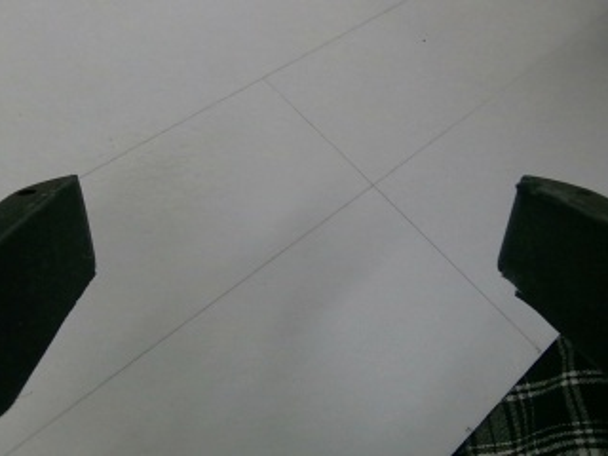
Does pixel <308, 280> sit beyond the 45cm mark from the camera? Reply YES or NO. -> NO
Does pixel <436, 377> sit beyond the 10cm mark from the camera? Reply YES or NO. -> YES
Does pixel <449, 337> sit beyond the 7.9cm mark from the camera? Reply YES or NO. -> YES
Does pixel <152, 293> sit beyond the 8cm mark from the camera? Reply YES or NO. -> YES
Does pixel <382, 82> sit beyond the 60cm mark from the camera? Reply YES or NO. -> NO
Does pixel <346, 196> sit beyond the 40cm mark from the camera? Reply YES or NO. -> NO
